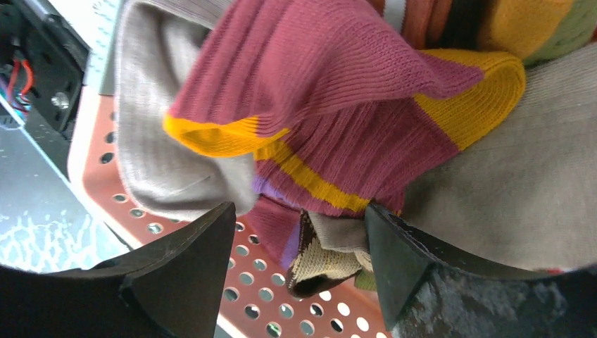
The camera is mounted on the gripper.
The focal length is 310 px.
the brown fabric located at (411, 29) left-right relation to gripper: right
the brown fabric located at (411, 29) ahead of fingertips along the gripper's axis: 1.3 inches
